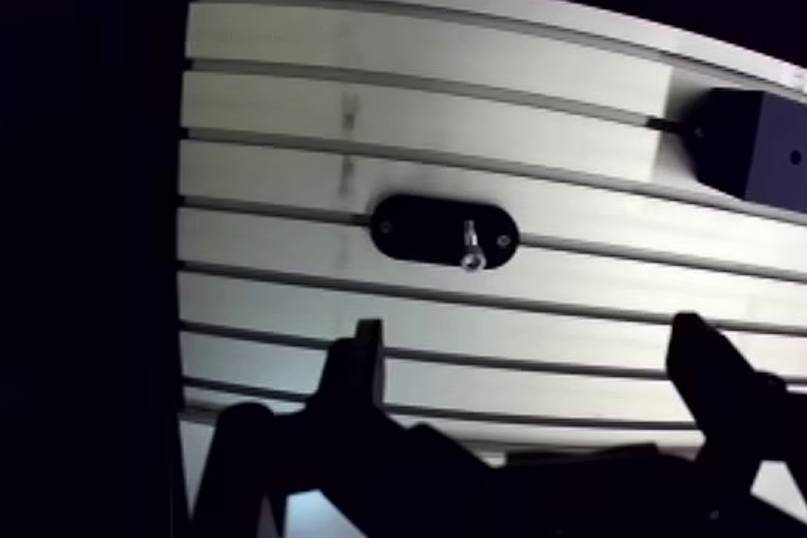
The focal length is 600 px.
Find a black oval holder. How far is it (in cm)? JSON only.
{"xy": [419, 228], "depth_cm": 40.8}
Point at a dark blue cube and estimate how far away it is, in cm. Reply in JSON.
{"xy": [762, 150], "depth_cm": 33.8}
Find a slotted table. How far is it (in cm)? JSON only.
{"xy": [300, 300], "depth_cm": 43.6}
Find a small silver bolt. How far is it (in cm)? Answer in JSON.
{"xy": [470, 249], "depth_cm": 37.7}
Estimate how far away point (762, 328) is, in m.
0.461
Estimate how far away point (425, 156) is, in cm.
41.2
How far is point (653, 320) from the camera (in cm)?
45.4
